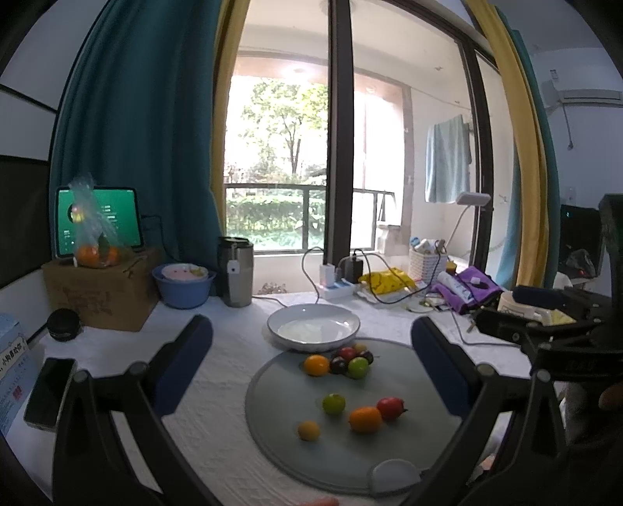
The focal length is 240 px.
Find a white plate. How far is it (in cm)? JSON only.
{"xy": [303, 327], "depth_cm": 47.1}
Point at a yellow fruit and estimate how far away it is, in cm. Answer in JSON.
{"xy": [364, 420], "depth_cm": 20.8}
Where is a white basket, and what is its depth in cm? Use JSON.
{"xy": [423, 264], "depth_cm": 63.4}
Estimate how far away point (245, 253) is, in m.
0.54
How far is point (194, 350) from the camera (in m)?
0.09
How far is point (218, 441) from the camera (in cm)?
18.9
